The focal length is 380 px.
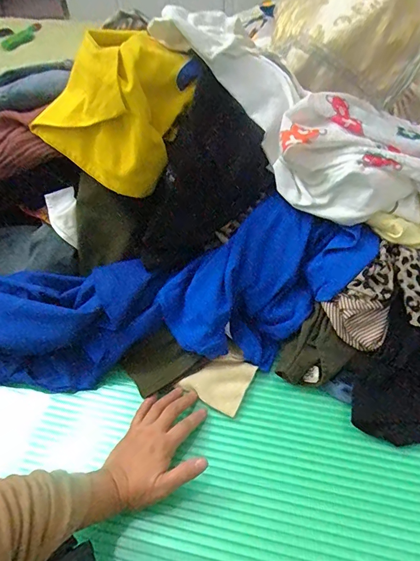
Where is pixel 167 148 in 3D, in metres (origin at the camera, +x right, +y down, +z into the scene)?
(-0.057, -0.175, 0.508)

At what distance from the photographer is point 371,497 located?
454 mm

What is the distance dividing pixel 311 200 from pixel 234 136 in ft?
0.443

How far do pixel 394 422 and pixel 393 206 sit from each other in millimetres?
283

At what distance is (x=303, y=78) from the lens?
726mm

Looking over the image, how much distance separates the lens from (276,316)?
55.0cm

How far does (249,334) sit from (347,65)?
53.6cm

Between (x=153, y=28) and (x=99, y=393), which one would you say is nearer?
(x=153, y=28)

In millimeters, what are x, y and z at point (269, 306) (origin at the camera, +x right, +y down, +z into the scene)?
(86, 37, 547)

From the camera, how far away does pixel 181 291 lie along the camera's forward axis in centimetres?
55.2

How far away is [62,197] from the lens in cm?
57.3

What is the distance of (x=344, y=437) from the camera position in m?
0.492

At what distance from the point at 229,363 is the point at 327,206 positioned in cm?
25.9

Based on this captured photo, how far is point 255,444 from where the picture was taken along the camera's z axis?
502 mm

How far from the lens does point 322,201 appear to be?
0.514 meters

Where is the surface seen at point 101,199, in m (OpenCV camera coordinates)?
(-0.155, -0.115, 0.546)

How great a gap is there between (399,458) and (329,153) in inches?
15.49

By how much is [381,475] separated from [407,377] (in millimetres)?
127

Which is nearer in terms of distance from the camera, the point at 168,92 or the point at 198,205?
the point at 168,92

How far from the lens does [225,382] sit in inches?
21.48
